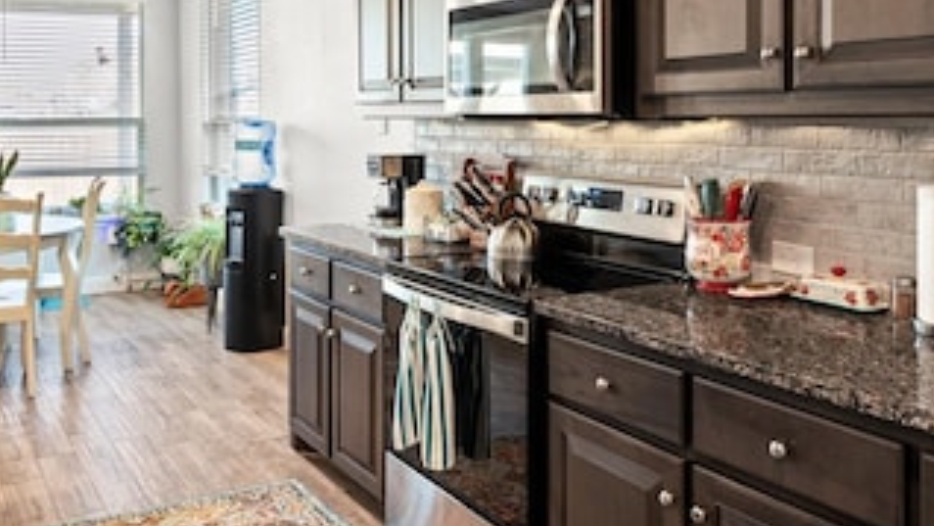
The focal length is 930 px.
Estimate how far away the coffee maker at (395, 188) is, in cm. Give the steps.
Edge pixels: (396, 152), (396, 225)
Physical size ≈ 30.9 cm
Size in the image = 225 - 152 = 73 px
Distance = focal length × physical size / size in the image = 930 × 30.9 / 73 = 393.7 cm
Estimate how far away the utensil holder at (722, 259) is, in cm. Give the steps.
Edge pixels: (718, 219), (718, 290)
Physical size ≈ 17.8 cm
Size in the image = 290 - 219 = 71 px
Distance = focal length × physical size / size in the image = 930 × 17.8 / 71 = 233.2 cm
